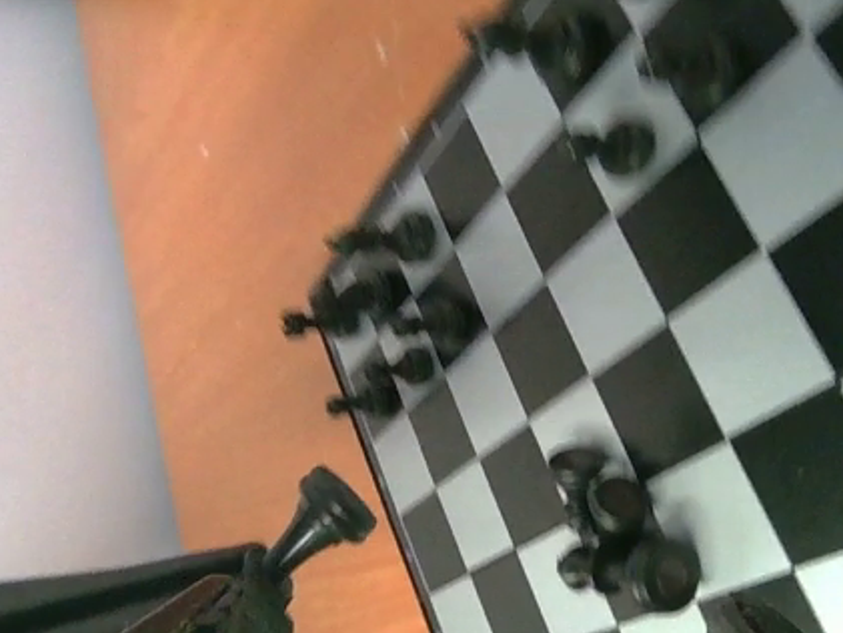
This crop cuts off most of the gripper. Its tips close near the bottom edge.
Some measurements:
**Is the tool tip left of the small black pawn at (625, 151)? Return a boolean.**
True

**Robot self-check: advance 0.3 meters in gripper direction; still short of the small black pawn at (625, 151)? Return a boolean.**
False

